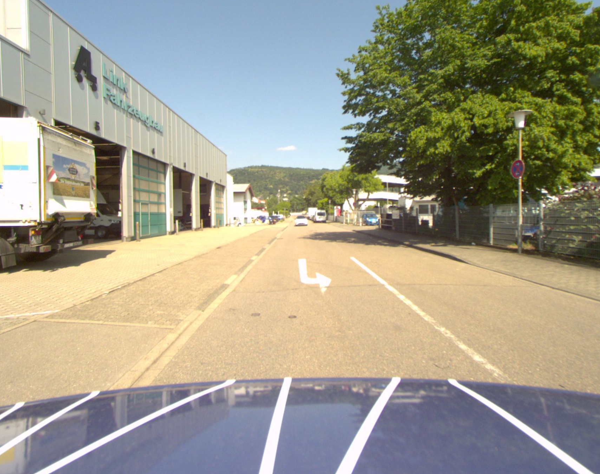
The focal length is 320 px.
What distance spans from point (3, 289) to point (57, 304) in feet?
6.61

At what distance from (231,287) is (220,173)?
28.8 m

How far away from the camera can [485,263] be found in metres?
10.1

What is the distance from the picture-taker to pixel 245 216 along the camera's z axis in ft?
165

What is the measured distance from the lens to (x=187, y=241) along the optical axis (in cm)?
1770

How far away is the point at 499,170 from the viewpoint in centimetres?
1210

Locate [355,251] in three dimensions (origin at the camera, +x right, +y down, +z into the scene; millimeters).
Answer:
(2289, 611, 13684)

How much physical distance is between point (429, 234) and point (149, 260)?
14780 mm

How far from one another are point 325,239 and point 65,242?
46.3 feet

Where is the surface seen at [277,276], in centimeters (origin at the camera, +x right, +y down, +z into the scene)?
(-64, 105, 875)

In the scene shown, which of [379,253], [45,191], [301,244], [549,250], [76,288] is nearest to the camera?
[76,288]

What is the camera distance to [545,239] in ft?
31.9

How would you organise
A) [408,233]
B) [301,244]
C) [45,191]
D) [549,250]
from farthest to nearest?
[408,233], [301,244], [549,250], [45,191]

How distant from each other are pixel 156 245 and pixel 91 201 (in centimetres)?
628

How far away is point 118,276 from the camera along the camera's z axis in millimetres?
8170

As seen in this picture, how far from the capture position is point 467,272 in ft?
30.4

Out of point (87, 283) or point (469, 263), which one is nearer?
point (87, 283)

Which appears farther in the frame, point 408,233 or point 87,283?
point 408,233

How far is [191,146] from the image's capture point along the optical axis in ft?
81.7

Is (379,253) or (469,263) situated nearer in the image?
(469,263)

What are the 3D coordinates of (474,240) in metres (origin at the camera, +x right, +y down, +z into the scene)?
(8.16, 0.15, 15.46)

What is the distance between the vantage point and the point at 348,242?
1855cm

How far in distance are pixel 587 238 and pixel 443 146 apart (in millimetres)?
4949
